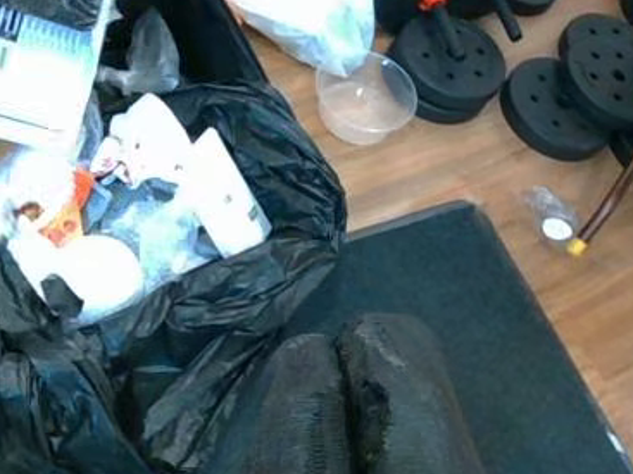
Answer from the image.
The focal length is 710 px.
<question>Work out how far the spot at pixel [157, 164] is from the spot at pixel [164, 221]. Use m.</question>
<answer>0.065 meters</answer>
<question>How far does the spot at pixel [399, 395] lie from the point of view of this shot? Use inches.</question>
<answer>2.9 inches</answer>
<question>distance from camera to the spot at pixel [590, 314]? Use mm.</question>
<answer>1108 millimeters</answer>
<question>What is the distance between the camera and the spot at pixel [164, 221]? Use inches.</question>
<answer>31.3 inches</answer>
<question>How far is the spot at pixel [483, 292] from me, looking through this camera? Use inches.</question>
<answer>41.8 inches</answer>
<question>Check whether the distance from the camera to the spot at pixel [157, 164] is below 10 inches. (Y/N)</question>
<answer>N</answer>
